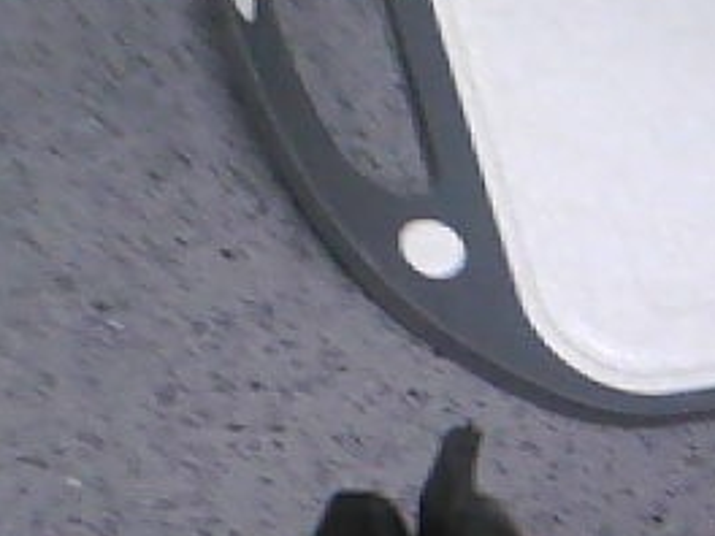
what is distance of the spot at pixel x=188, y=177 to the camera The camera is 12.8 in from the spot at pixel x=188, y=177.
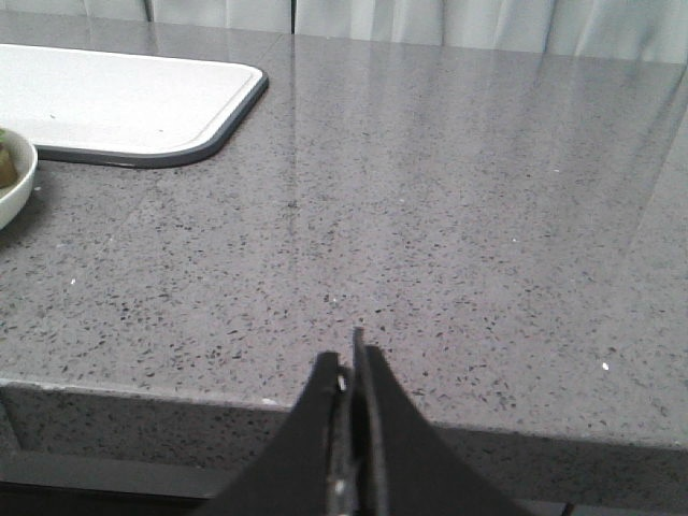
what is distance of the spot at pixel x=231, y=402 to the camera The camera is 7.2 in from the spot at pixel x=231, y=402.
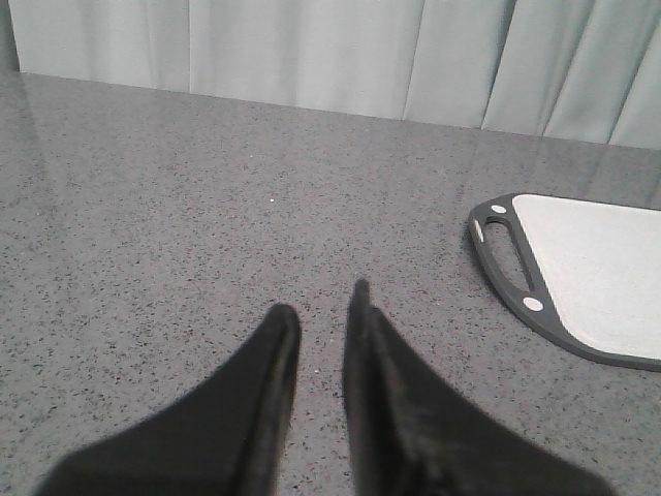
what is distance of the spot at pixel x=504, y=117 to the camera The camera is 29.1 in from the spot at pixel x=504, y=117.
